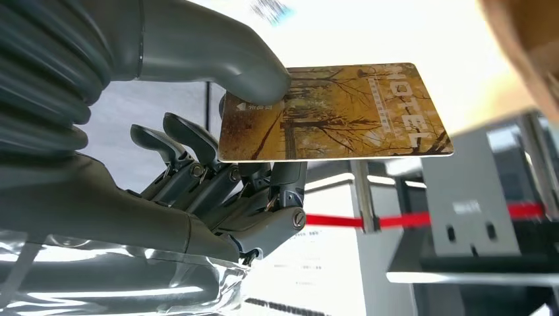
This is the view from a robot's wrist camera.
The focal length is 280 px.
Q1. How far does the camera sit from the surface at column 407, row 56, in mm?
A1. 281 millimeters, roughly.

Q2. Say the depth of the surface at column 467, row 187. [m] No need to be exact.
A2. Close to 0.80 meters.

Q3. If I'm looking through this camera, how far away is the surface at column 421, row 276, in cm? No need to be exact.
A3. 78 centimeters.

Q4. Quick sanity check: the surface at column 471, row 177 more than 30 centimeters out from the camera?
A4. yes

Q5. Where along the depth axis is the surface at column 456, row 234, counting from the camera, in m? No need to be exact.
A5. 0.78 meters, roughly.

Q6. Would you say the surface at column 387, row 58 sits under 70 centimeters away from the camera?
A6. yes

